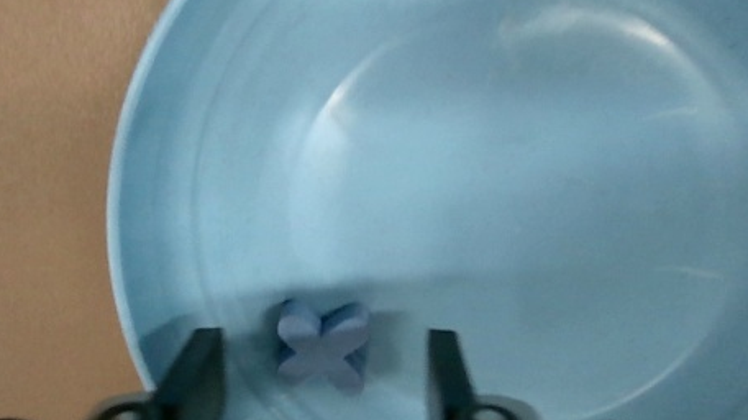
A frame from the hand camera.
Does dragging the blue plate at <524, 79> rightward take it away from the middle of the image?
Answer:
yes
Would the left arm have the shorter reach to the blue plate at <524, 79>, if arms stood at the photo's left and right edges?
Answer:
no
